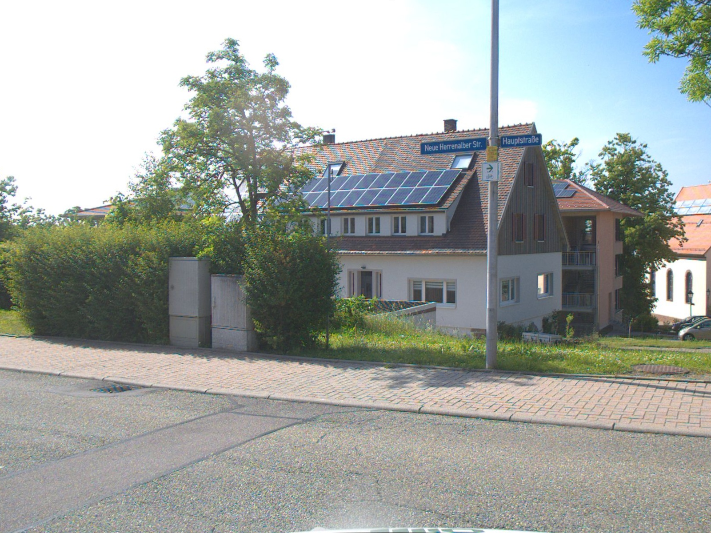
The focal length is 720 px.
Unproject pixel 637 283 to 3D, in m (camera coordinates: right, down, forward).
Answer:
(30.52, 1.76, 76.29)

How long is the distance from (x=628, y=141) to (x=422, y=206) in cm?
5039

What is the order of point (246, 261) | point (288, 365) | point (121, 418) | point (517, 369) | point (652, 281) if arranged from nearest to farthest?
point (121, 418) → point (517, 369) → point (288, 365) → point (246, 261) → point (652, 281)

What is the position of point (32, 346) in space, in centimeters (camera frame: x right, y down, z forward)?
(-613, 144, 1397)

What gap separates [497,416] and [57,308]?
421 inches

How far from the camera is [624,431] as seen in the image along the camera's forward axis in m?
6.35

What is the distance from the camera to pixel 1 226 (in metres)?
35.5

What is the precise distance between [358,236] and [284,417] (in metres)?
30.7

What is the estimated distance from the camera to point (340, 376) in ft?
31.2

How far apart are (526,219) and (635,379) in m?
29.8

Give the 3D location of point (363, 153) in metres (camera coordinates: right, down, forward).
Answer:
(0.47, -6.43, 42.89)

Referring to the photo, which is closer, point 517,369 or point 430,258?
point 517,369

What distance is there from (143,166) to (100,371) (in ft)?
55.2

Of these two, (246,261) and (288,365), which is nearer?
(288,365)

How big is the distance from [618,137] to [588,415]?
7644cm

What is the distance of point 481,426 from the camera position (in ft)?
22.2

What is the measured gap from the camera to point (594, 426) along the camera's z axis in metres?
6.73

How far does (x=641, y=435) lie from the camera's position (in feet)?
20.5

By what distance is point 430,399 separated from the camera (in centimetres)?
796

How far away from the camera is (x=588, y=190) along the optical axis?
64.9 meters

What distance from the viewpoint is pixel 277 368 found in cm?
1025

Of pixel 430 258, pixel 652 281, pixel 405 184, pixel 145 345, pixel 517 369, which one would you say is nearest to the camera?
pixel 517 369

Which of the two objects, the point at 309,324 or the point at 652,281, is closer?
the point at 309,324
